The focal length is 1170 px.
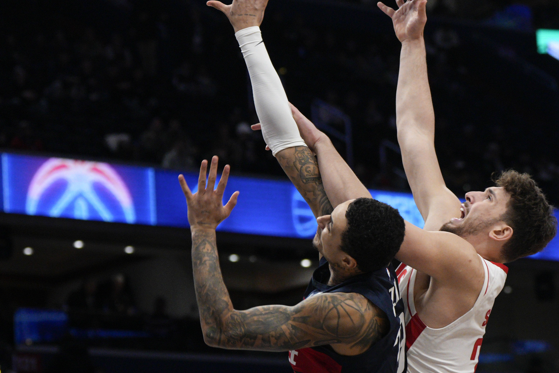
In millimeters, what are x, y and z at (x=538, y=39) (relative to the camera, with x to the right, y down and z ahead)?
(5915, -3360, 26731)

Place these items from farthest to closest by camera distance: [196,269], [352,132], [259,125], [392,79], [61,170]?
[392,79]
[352,132]
[61,170]
[259,125]
[196,269]

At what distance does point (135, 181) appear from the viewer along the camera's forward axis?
52.0 feet

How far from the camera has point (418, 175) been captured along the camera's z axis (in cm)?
461

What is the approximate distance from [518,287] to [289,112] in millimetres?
21470

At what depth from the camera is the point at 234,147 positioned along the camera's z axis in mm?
18329

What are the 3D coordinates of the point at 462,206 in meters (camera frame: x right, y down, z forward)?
(0.70, 0.08, 4.43)

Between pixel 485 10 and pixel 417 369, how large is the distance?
2527 cm

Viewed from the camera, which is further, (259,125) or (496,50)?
(496,50)

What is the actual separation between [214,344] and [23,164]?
11.7m

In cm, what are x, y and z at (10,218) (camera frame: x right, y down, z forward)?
(-342, 41, 1481)

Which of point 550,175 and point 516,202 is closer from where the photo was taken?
point 516,202

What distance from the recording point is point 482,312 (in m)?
4.19

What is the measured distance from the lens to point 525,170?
20584 millimetres

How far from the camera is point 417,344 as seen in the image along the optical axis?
4.19 m

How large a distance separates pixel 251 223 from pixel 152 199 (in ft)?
5.01

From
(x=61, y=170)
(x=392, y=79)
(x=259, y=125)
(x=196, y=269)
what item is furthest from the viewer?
(x=392, y=79)

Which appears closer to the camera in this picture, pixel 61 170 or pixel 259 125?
pixel 259 125

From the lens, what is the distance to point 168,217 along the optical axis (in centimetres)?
1595

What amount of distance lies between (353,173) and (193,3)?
758 inches

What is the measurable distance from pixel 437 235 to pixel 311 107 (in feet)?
53.5

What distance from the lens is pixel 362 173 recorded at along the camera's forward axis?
18.0 m

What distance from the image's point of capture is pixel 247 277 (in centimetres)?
2317
